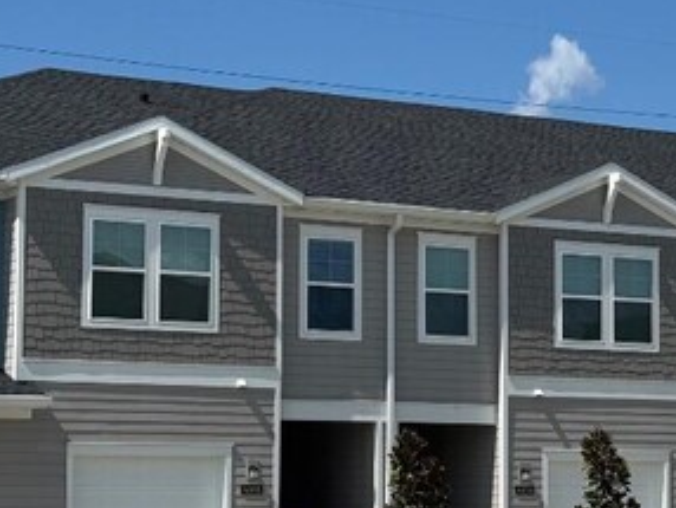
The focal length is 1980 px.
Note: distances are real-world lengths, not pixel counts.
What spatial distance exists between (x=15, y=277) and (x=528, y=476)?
9060mm

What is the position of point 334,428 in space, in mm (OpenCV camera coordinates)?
(-57, 2845, 32172)

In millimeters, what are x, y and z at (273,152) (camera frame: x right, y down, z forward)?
(-1040, -1632, 31896)

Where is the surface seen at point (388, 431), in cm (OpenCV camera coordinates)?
(79, 276, 3073)

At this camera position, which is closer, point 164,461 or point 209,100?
point 164,461

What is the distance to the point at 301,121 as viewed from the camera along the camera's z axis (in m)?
34.1

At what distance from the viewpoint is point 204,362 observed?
1139 inches

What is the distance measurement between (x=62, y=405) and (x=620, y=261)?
9933 millimetres

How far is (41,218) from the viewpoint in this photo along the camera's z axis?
2786cm

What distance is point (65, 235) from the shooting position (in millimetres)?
28009

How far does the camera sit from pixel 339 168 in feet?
104

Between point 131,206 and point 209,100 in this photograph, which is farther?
point 209,100

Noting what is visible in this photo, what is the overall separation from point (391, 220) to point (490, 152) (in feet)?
14.3

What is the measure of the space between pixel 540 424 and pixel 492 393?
3.03 feet

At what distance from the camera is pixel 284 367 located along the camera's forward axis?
30.2 metres

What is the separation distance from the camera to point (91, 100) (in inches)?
1268

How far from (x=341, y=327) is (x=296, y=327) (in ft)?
2.63

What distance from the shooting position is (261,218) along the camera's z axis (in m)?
29.5

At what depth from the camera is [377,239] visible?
31.1 metres

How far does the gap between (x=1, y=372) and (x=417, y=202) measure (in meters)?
7.23
